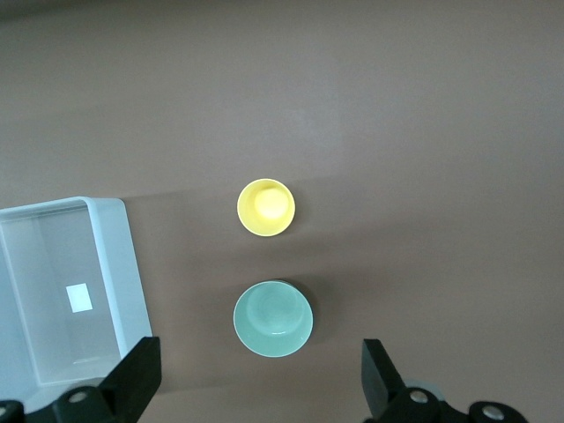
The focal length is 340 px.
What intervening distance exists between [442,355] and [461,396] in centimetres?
7.8

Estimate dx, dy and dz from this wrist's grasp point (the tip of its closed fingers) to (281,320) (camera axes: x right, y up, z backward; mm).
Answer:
(5, -108, -391)

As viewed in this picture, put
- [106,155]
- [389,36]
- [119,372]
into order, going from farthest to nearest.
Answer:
[106,155], [389,36], [119,372]

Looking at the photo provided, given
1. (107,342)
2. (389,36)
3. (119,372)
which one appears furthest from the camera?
(107,342)

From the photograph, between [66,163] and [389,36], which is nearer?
[389,36]

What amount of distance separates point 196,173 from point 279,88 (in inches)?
7.16

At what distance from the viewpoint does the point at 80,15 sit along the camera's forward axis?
51.8 centimetres

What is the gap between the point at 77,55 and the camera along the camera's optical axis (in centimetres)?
52.4

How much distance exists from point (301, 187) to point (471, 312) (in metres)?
0.34

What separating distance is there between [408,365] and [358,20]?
0.54 meters

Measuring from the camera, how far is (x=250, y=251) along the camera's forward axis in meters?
0.55

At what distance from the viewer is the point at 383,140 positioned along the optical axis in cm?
51.6

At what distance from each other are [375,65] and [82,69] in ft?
1.48

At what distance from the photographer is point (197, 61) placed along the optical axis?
51.6 centimetres

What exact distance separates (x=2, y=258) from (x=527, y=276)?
846 millimetres

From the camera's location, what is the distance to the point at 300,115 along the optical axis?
518 millimetres

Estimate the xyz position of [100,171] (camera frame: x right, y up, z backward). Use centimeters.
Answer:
(-29.6, 7.0, -54.3)

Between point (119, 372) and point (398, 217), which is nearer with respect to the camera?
point (119, 372)

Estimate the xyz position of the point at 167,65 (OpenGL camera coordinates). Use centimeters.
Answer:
(-17.9, 22.9, -51.9)

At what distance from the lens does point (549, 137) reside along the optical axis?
50.3 centimetres

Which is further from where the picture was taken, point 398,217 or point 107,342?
point 107,342

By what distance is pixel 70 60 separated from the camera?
0.53m

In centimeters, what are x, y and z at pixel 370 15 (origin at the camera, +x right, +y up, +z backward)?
(12.6, 29.3, -49.6)

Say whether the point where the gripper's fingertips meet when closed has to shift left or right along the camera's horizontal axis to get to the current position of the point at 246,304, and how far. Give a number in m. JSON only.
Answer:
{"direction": "left", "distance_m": 0.051}

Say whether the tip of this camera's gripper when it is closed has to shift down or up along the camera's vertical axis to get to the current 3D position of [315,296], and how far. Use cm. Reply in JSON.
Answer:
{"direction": "down", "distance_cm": 6.8}

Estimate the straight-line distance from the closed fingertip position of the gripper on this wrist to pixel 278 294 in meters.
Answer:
0.39

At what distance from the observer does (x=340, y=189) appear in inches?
20.77
